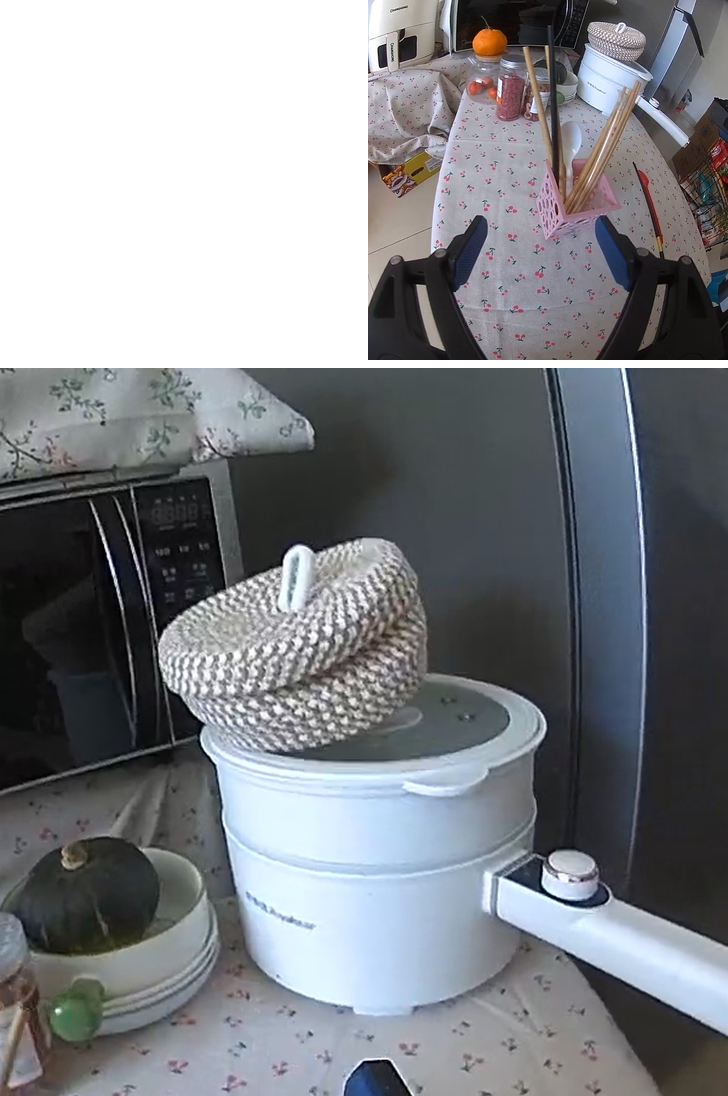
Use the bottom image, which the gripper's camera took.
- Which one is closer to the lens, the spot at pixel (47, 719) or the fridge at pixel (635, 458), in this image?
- the fridge at pixel (635, 458)
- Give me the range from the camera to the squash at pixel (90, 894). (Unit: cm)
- about 45.9 cm
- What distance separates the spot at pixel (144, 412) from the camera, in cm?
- about 56.8 cm
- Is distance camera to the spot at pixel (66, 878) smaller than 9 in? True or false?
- false
